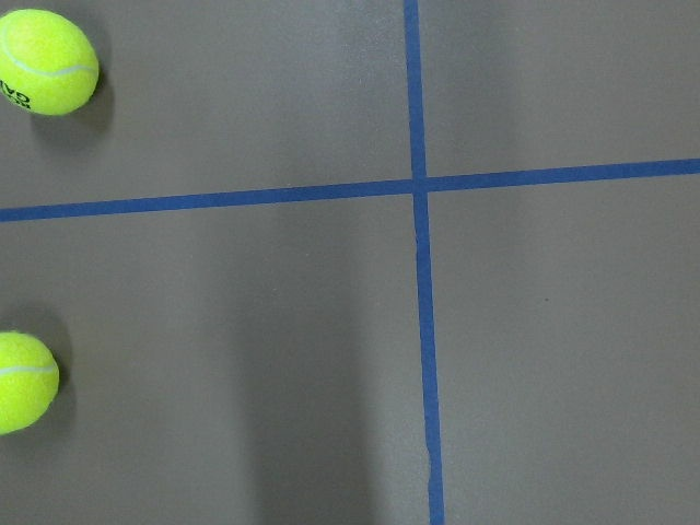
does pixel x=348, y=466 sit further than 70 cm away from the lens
Nope.
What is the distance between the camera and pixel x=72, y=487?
Approximately 38.0 cm.
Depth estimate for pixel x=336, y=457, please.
Approximately 36.0 cm.
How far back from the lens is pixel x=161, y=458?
Approximately 37.3 cm.
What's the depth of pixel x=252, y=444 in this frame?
Approximately 36.7 cm.
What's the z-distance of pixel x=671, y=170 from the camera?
Approximately 33.8 cm.
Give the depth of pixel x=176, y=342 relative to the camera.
Approximately 37.3 cm.
